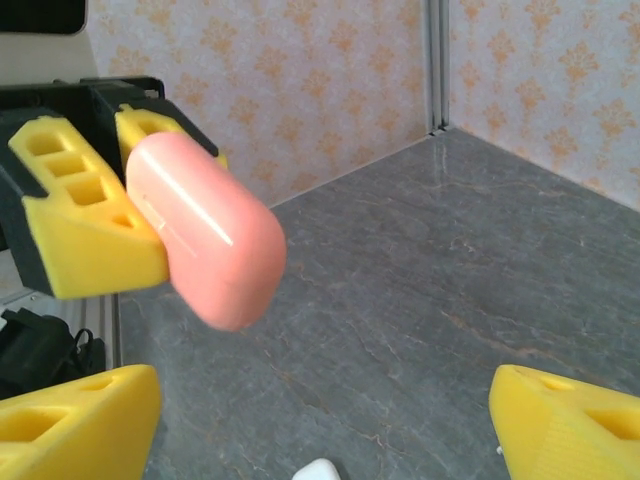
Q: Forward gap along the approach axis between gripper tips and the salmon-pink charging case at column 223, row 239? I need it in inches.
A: ~0.7 in
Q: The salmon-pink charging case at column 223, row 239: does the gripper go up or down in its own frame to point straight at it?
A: up
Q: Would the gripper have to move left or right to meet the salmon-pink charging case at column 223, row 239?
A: left
